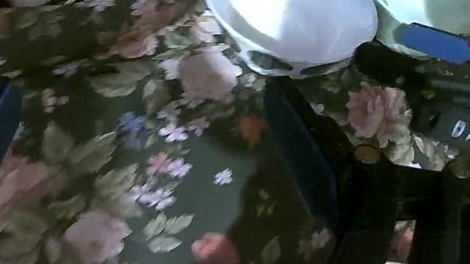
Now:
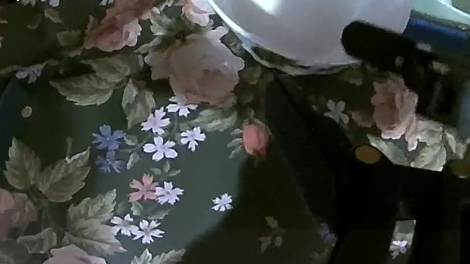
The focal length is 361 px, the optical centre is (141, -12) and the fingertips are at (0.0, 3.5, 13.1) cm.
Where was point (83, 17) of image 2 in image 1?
[118, 22]
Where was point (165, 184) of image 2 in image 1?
[177, 160]
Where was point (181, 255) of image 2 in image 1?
[189, 220]
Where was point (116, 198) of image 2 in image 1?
[136, 171]
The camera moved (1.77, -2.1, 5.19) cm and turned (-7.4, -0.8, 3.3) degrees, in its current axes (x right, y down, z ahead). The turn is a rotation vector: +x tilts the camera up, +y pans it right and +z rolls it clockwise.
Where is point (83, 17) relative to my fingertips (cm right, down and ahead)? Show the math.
Match in image 1: (118, 22)
Lens distortion: small
Corrected for the turn = (118, 22) rotated by (7.4, 0.8, -3.3) degrees = (124, -24)
Disparity in x = 124 - 83 = 41 px
Pixels from centre = 124 - 141 = -17 px
Depth = (focal length × move right - pixels from centre × move ahead) / disparity = (361 × 1.77 - (-17) × 5.19) / 41 = (638.97 - (-88.23)) / 41 = 727.2 / 41 = 17.7 cm
Right of the camera = (x - centre x) × depth / focal length = (83 - 141) × 17.7 / 361 = -2.8 cm
Down from the camera = (y - centre y) × depth / focal length = (17 - (-12)) × 17.7 / 361 = 1.4 cm
Offset = (right, down, depth) - fingertips = (-2.8, 1.4, 17.7) - (0.0, 3.5, 13.1) = (-2.8, -2.1, 4.6) cm
Is that point where the fingertips would close? no
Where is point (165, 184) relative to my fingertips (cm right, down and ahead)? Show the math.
Match in image 1: (177, 160)
Lens distortion: large, but it has little effect on this depth
Corrected for the turn = (177, 160) rotated by (7.4, 0.8, -3.3) degrees = (188, 104)
Disparity in y = 104 - 184 = -80 px
Pixels from centre = 104 - (-12) = 116 px
Depth = (focal length × move down - pixels from centre × move ahead) / disparity = (361 × (-2.1) - 116 × 5.19) / (-80) = (-758.1 - 602.04) / (-80) = -1360.14 / (-80) = 17.0 cm
Right of the camera ≈ 1.3 cm
Down from the camera ≈ 10.4 cm
Offset = (right, down, depth) - fingertips = (1.3, 10.4, 17.0) - (0.0, 3.5, 13.1) = (1.3, 6.9, 3.9) cm
Is that point where the fingertips would close? no
